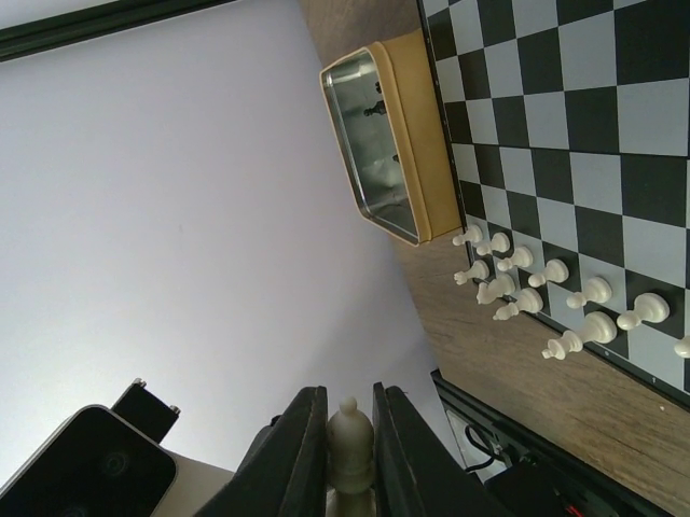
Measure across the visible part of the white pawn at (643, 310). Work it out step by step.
Actual size: about 2.4 cm
Endpoints: (619, 316), (668, 304)
Size in pixels = sqrt((668 - 619)^2 + (316 - 304)^2) = 50 px
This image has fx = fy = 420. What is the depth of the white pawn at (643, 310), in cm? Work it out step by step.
Depth = focal length * actual size / size in pixels = 420 * 2.4 / 50 = 20.2 cm
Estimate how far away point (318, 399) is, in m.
0.088
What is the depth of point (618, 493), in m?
0.338
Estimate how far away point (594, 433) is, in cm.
34.0
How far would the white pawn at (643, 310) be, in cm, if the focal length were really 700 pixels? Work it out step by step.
Depth = focal length * actual size / size in pixels = 700 * 2.4 / 50 = 33.6 cm
